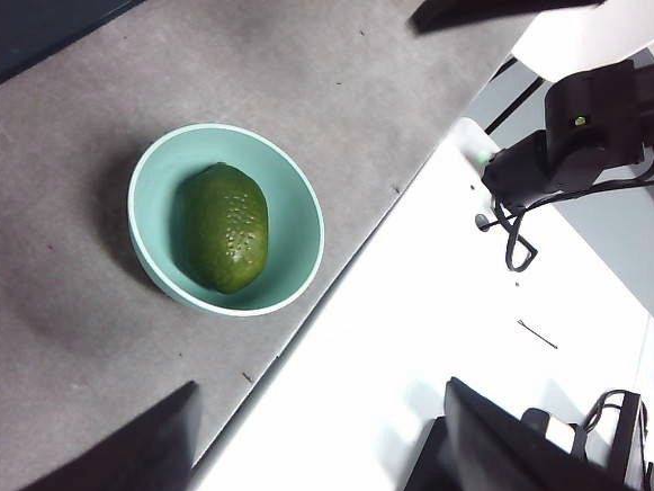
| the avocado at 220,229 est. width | 5 cm |
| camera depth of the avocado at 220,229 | 30 cm |
